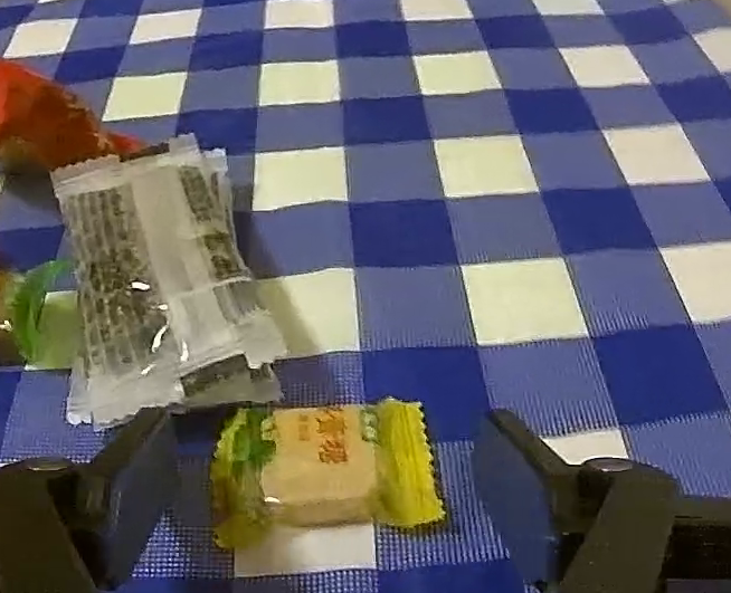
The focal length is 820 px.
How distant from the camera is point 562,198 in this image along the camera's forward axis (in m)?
0.233

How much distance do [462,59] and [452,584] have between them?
0.198 metres

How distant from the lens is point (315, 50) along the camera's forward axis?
0.299 metres

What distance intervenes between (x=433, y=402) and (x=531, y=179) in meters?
0.086

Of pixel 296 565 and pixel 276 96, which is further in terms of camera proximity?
pixel 276 96

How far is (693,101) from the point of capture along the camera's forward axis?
0.266m

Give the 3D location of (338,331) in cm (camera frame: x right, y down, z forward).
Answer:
(-0.6, 0.8, 20.0)

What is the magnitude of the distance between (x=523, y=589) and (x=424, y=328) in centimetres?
7.1

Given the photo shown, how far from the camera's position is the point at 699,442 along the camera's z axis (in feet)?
0.564

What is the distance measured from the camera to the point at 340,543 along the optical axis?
0.159 m

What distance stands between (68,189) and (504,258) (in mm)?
118

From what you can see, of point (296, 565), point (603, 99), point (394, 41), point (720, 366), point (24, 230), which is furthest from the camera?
point (394, 41)

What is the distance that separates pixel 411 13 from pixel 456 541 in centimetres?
22.5

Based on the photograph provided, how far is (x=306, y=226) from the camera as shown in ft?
0.749

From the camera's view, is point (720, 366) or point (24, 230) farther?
point (24, 230)

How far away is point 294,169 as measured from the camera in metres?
0.247

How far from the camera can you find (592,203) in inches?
9.06

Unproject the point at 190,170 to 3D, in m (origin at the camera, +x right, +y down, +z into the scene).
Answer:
(-0.046, -0.033, 0.217)

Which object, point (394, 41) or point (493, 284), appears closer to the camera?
point (493, 284)

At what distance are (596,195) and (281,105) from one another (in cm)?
10.8

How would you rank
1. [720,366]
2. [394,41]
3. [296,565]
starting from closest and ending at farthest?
[296,565], [720,366], [394,41]

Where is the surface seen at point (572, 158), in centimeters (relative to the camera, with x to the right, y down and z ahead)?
(6.3, -4.1, 24.7)

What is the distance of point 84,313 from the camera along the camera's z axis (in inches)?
7.33
